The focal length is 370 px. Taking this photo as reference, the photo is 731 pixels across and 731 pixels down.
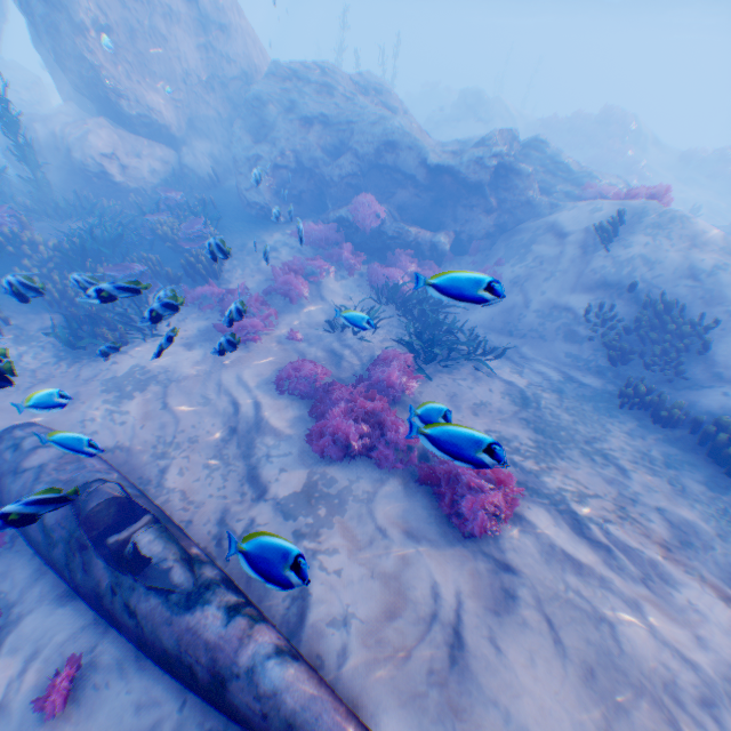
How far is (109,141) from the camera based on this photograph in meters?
13.1

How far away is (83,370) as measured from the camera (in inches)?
332

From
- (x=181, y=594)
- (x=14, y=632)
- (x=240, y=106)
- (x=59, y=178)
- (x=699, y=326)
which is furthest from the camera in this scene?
(x=240, y=106)

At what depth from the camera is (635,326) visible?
30.0ft

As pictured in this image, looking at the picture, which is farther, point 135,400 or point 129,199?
point 129,199

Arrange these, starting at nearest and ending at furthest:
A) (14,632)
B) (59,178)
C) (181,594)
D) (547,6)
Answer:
(181,594) → (14,632) → (59,178) → (547,6)

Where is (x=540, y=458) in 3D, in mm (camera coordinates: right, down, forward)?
(3155, 1675, 6578)

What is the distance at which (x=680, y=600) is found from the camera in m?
4.41

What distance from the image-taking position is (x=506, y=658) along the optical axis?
363cm

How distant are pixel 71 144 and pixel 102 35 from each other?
380 centimetres

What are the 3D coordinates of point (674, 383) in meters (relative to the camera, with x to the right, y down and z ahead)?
(7.17, 0.41, 8.48)

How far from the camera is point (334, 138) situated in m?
14.2

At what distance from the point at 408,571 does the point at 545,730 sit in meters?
1.88

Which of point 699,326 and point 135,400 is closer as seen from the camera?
point 135,400

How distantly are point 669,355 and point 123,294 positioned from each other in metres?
10.6

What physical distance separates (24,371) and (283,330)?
19.0 ft

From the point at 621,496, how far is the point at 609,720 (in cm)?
340

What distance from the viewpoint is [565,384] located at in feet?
29.5

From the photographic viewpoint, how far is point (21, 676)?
412 centimetres

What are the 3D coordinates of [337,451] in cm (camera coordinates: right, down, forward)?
(-50, 154, 651)

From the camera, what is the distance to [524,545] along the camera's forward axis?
190 inches

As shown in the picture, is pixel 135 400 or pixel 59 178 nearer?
pixel 135 400

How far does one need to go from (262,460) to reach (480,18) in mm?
89244
